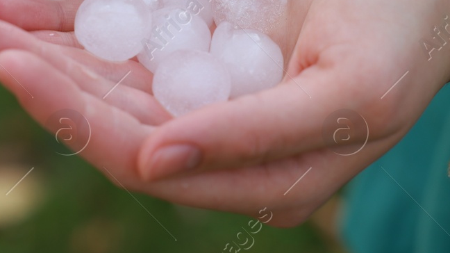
closest between the white ice ball near 112,24 and pixel 150,147 = Pixel 150,147.
closest between pixel 176,163 and pixel 261,71 = Pixel 176,163.
pixel 346,34 distance to camera = 12.2 inches.
